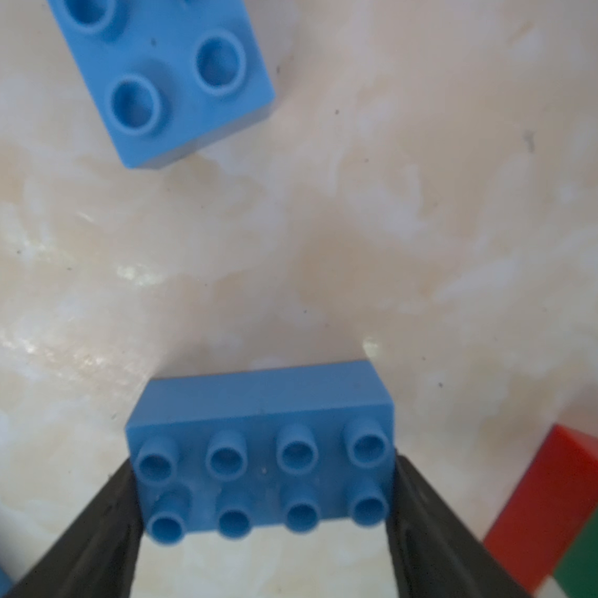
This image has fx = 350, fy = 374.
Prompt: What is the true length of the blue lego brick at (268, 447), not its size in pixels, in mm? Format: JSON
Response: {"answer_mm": 60}

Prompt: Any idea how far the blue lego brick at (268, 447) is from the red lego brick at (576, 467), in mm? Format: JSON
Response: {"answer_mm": 88}

